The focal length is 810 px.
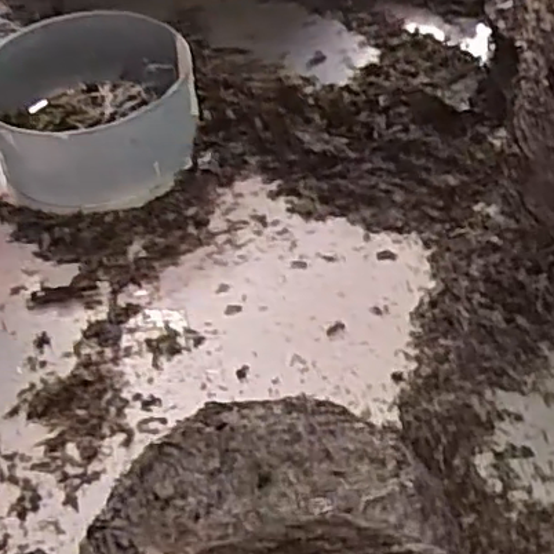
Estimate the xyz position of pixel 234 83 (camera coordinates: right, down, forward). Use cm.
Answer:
(-4.2, -19.5, 81.9)

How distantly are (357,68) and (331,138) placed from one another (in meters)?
0.136

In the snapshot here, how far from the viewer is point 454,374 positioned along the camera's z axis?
58.3cm

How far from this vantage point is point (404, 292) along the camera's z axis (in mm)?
647

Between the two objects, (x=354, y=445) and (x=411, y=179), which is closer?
(x=354, y=445)

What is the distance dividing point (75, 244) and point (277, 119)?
0.228 m

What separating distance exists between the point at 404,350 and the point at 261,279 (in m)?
0.133

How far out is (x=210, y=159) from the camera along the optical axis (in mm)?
751

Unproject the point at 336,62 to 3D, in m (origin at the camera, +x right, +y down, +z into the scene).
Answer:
(0.063, -0.227, 0.858)

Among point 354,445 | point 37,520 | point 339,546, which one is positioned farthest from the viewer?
point 37,520

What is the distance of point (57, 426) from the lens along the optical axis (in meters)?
0.573

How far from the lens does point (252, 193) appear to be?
728 mm

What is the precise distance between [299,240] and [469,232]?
142 mm

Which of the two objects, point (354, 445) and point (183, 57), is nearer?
point (354, 445)

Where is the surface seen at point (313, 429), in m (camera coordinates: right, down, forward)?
(0.021, 0.088, 0.468)

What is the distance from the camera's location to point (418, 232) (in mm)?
685

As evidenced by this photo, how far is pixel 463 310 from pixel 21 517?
0.352 meters

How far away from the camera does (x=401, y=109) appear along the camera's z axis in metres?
0.755

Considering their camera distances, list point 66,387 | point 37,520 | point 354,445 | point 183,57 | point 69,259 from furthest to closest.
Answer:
point 183,57, point 69,259, point 66,387, point 37,520, point 354,445

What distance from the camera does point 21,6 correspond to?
3.011 ft

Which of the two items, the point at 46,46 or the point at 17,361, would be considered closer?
the point at 17,361

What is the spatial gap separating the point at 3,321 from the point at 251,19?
469 millimetres

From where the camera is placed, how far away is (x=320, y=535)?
290mm
